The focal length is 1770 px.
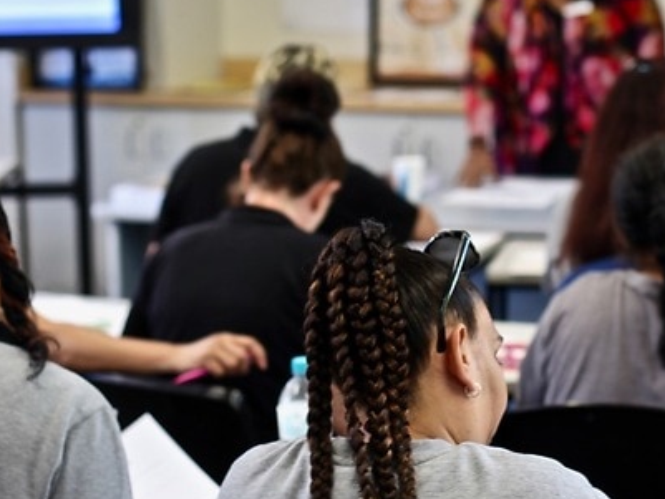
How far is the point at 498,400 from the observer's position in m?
1.68

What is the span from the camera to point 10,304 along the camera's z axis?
220 centimetres

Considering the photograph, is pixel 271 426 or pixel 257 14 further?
pixel 257 14

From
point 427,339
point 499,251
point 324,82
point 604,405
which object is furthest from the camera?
point 499,251

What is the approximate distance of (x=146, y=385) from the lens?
9.25 ft

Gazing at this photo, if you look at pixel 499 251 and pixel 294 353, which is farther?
pixel 499 251

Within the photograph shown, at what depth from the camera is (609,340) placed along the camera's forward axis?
2791mm

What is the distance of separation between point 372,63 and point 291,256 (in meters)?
3.78

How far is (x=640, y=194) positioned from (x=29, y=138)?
427 centimetres

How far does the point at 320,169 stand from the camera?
124 inches

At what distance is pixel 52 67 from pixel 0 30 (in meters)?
1.61

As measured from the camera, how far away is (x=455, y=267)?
1.61 metres

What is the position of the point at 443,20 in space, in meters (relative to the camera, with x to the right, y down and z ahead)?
(0.42, -0.86, 6.65)

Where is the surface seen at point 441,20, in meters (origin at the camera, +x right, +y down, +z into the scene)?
(0.41, -0.86, 6.65)

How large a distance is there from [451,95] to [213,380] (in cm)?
371

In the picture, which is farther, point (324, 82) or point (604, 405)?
point (324, 82)

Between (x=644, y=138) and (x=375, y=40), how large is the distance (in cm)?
327

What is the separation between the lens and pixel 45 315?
3.94 metres

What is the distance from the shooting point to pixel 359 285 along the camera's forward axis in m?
1.55

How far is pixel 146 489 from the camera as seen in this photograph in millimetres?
2648

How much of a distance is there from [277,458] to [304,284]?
1.38 meters

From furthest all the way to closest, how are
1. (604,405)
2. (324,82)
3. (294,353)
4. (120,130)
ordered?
(120,130), (324,82), (294,353), (604,405)

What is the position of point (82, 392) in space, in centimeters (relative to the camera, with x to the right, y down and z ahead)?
(-30, 17, 215)
